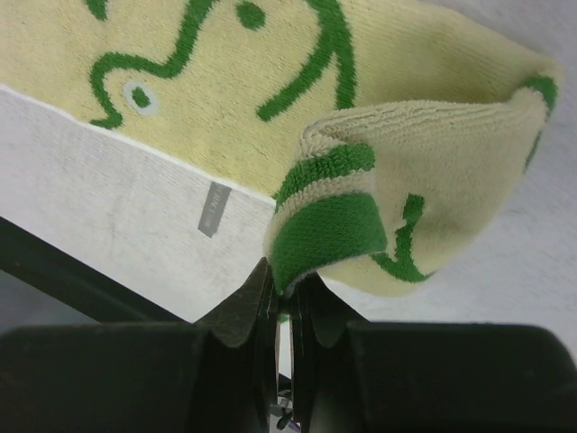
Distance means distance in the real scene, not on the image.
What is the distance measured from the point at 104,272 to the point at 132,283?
3.3 cm

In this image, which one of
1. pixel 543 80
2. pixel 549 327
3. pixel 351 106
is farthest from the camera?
pixel 549 327

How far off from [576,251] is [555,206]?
3.2 centimetres

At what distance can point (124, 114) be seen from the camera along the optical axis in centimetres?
19.2

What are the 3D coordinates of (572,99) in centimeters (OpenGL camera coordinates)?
(10.7, 4.3, -13.1)

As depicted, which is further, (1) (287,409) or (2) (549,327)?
(1) (287,409)

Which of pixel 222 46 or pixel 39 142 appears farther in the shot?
pixel 39 142

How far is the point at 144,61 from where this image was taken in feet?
0.550

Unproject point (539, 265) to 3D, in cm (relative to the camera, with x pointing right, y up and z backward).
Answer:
(13.5, -2.7, -18.7)

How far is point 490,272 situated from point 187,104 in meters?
0.189

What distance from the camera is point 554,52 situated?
12.3cm

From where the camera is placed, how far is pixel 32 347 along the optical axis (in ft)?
0.105

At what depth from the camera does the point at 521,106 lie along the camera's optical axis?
0.360 ft

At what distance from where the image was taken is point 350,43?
0.135 m

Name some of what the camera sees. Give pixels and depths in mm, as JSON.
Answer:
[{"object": "grey label", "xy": [215, 209], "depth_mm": 235}]

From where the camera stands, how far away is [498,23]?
0.401 ft

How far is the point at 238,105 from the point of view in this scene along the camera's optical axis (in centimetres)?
17.1
